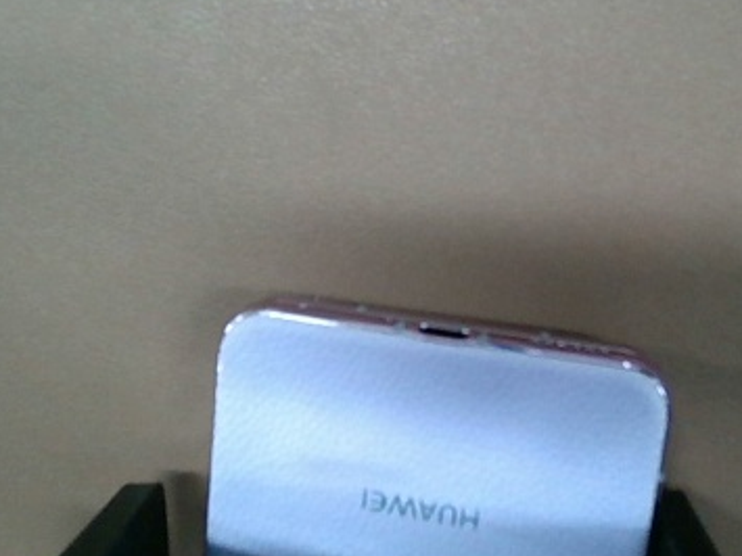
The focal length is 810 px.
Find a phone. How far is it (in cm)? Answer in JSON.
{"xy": [433, 488], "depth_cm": 13.1}
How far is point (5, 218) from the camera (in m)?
0.15
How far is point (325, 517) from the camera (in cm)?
13.3
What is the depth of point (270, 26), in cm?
14.0
